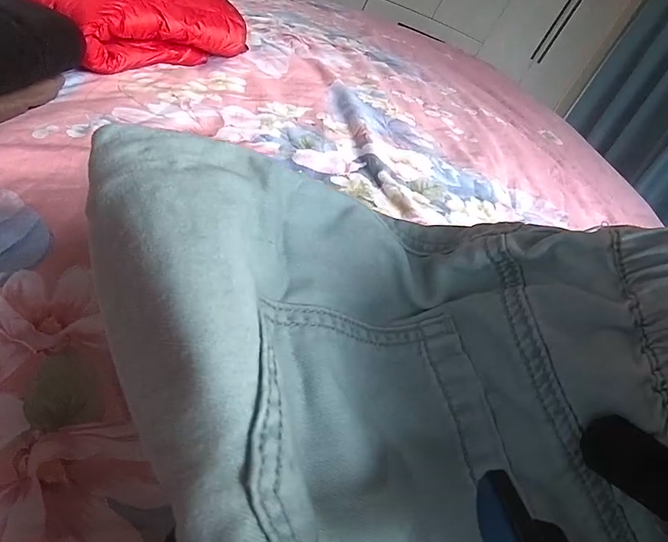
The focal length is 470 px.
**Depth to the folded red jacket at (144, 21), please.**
43.2 cm

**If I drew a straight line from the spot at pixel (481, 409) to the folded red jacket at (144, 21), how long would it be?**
50.3 cm

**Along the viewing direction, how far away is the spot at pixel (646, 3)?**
213.1 cm

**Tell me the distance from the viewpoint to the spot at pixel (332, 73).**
61.3 cm

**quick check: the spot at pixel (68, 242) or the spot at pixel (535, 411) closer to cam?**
the spot at pixel (535, 411)

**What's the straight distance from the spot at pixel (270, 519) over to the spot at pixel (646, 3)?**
333.5 cm

